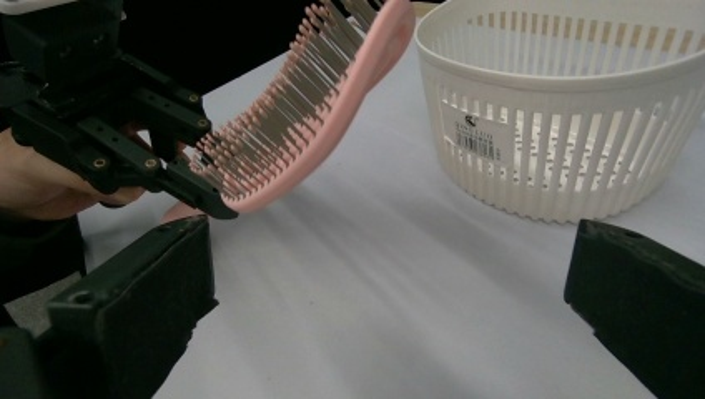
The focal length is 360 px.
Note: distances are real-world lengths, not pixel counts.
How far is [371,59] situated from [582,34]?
0.660 ft

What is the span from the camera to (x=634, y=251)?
0.071 metres

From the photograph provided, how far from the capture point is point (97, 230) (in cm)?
35.0

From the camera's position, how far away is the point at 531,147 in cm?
19.2

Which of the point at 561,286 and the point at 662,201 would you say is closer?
the point at 561,286

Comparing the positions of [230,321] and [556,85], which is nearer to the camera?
[556,85]

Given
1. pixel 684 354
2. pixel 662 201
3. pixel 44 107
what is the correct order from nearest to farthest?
pixel 684 354, pixel 44 107, pixel 662 201

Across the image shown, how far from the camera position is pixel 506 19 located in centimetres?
26.1

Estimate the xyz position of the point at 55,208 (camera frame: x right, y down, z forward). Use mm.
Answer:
(-196, 6, 237)

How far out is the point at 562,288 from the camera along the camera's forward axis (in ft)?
0.634

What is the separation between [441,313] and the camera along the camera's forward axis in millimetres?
201

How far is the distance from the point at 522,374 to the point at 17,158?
0.291 m

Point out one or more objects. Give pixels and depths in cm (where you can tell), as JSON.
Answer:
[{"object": "basket", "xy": [574, 107], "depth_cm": 16.1}, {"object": "barcode label", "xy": [484, 138], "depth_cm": 20.1}, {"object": "brush", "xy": [316, 107]}]

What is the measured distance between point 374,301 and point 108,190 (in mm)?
158

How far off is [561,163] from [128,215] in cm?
37.0

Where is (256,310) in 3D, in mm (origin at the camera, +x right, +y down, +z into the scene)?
(-62, 73, 236)

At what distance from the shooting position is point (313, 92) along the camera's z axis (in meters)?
0.131

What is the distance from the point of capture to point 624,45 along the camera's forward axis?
21.4 cm
